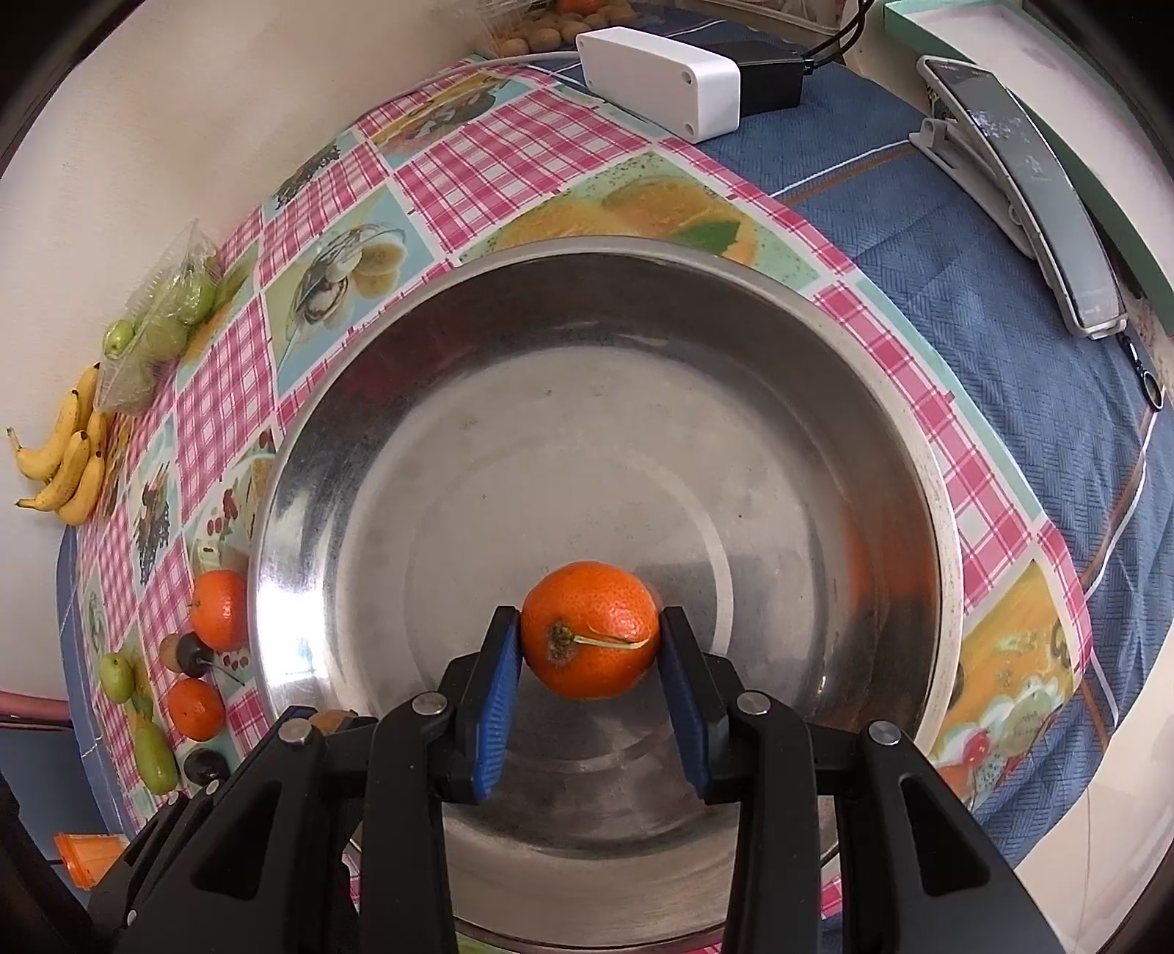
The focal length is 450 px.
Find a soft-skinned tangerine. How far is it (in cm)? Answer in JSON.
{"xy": [590, 629], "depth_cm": 10.0}
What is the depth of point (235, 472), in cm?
19.8
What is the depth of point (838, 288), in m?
0.136
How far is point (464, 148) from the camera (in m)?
0.208
